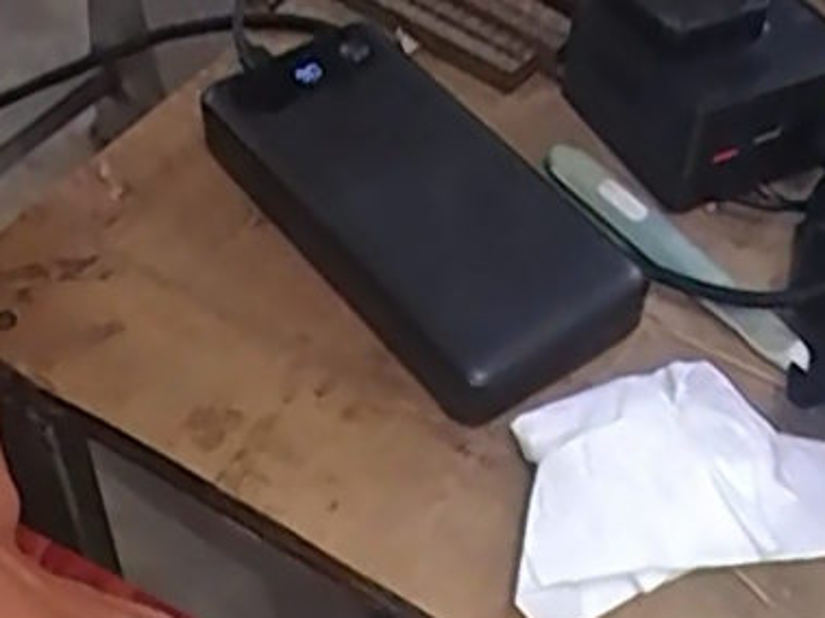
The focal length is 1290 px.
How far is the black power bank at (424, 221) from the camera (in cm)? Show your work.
Edges: (273, 56), (565, 376)
Real size ≈ 14.0 cm
Size in pixels = √((565 − 273)² + (376 − 56)²) = 433 px
Depth = focal length × real size / size in pixels = 1290 × 14.0 / 433 = 41.7 cm
